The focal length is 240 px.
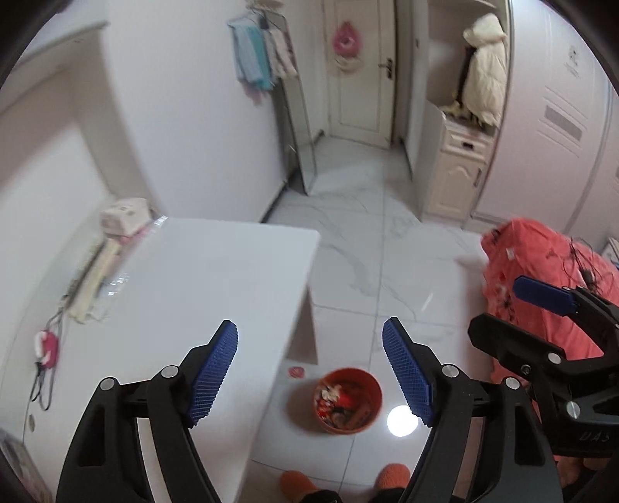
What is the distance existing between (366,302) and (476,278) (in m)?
0.723

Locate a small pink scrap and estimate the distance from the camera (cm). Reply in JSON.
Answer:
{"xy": [296, 372], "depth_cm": 97.9}

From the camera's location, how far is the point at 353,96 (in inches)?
81.14

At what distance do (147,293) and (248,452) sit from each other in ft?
1.065

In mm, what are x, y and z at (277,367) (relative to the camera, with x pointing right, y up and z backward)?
(-38, -129, -281)

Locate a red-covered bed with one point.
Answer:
(542, 276)

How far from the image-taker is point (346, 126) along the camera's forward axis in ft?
7.908

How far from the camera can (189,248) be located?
42.8 cm

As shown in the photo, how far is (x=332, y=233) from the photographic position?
1.494m

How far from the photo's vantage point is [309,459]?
719 millimetres

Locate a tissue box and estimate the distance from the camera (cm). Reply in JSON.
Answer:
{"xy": [123, 215], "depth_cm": 40.9}

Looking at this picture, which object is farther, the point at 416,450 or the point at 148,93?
the point at 416,450

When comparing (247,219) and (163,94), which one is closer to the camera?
(163,94)

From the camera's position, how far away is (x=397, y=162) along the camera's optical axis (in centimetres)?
210.6

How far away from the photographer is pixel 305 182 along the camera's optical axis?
1715mm

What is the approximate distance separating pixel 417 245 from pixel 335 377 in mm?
961

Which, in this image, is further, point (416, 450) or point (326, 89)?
point (326, 89)

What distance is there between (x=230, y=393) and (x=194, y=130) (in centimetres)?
93.6

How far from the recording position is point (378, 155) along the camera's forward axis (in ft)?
7.280

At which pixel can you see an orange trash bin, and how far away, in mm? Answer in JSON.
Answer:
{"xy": [347, 401], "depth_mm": 836}

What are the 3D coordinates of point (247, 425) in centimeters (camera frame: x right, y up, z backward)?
(-7.1, -18.9, -22.9)

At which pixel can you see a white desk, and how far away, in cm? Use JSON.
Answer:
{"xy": [201, 294], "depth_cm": 35.7}
